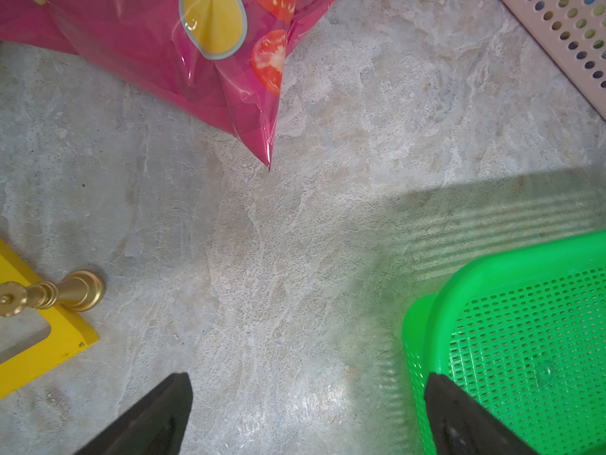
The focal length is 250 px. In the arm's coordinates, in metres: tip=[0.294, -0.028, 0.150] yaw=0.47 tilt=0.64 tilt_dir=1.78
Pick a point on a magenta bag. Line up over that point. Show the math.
Magenta bag: at (161, 43)
Going straight down, the gripper lands at: (281, 318)
Error right in the image ~ -0.081 m
Error up in the image ~ 0.167 m
Image right, in the arm's axes = (cos(yaw), sin(yaw)) = (cos(0.47), sin(0.47)) = (0.892, 0.453)
Image up, in the arm's axes = (-sin(yaw), cos(yaw)) = (-0.453, 0.892)
Move = error right * image right + error up * image up = -0.081 * (0.892, 0.453) + 0.167 * (-0.453, 0.892) = (-0.148, 0.112) m
Target = tip + move = (0.294, -0.028) + (-0.148, 0.112) = (0.146, 0.084) m
Length of the move = sqrt((-0.148)**2 + 0.112**2) = 0.186 m
Lined up already (within 0.02 m)? 0.186 >= 0.02, so no
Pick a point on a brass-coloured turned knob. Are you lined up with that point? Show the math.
Brass-coloured turned knob: at (77, 292)
Going straight down, the gripper lands at: (281, 318)
Error right in the image ~ -0.151 m
Error up in the image ~ 0.025 m
Image right, in the arm's axes = (cos(yaw), sin(yaw)) = (cos(0.47), sin(0.47)) = (0.892, 0.453)
Image up, in the arm's axes = (-sin(yaw), cos(yaw)) = (-0.453, 0.892)
Move = error right * image right + error up * image up = -0.151 * (0.892, 0.453) + 0.025 * (-0.453, 0.892) = (-0.146, -0.046) m
Target = tip + move = (0.294, -0.028) + (-0.146, -0.046) = (0.148, -0.074) m
Length of the move = sqrt((-0.146)**2 + (-0.046)**2) = 0.153 m
Lined up (within 0.02 m)? 0.153 >= 0.02, so no
